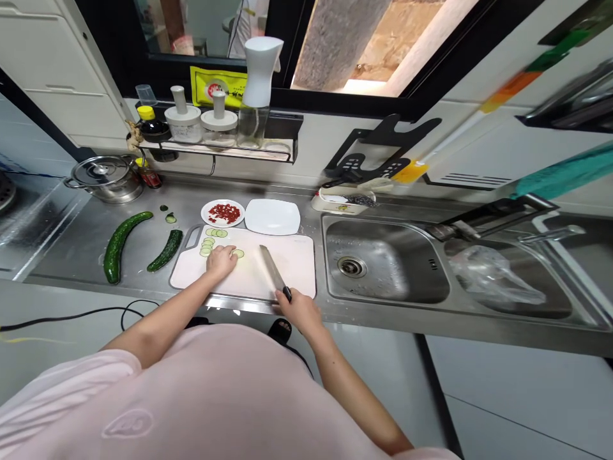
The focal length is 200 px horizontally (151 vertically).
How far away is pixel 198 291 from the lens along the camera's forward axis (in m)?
0.381

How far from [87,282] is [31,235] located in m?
0.292

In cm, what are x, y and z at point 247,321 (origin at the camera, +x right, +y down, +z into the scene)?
(-35.9, 76.6, 124.9)

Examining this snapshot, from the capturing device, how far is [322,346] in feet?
1.292

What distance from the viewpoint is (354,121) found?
1.735ft

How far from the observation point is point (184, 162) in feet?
1.912

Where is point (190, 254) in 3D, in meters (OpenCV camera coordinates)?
(-0.323, 0.096, 0.516)

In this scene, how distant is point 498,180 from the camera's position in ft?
2.500

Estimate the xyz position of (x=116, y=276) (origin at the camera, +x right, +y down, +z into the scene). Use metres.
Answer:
(-0.483, 0.169, 0.406)

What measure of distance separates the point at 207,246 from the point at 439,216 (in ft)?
2.677

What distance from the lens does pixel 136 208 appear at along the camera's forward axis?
618mm

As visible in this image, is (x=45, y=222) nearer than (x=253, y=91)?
No

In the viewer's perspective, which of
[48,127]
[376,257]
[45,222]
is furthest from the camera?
[376,257]

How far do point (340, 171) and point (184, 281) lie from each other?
1.920ft

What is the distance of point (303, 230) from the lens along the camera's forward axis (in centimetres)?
69.9

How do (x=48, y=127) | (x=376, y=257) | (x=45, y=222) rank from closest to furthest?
(x=48, y=127)
(x=45, y=222)
(x=376, y=257)

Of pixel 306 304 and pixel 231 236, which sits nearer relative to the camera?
pixel 306 304

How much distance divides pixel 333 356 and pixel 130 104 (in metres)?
0.817

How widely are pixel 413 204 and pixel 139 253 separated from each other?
0.958 m

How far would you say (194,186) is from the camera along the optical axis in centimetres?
70.7

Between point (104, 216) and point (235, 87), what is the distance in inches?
24.56

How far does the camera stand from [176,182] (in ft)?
2.189
